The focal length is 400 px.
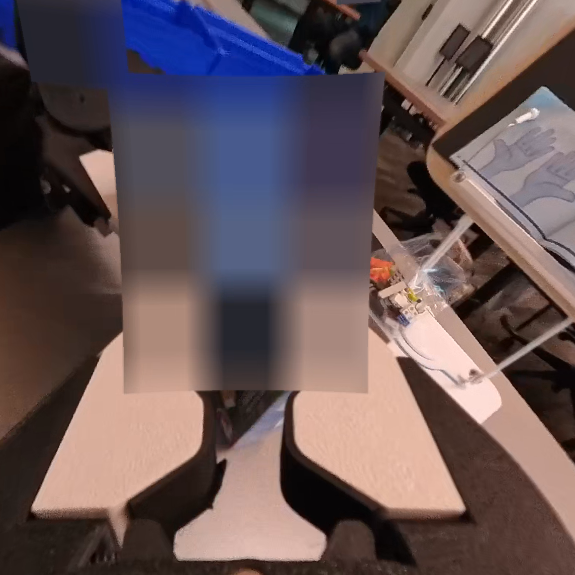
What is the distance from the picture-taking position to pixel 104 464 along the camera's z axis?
0.06 meters

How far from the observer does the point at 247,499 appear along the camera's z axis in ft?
0.85

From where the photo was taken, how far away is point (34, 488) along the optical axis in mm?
59

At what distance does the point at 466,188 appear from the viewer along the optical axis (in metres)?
0.44

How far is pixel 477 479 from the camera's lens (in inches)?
2.72

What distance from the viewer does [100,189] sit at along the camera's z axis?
0.23m

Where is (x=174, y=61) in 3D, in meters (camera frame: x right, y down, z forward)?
(-0.173, -0.328, 0.599)

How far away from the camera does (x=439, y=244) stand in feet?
1.67

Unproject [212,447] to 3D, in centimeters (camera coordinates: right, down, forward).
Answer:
(-1.5, 3.0, 7.1)

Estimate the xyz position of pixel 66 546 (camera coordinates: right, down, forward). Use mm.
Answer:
(-32, 38, 52)

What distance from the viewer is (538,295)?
3.36 meters

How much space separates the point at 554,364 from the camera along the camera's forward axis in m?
2.21
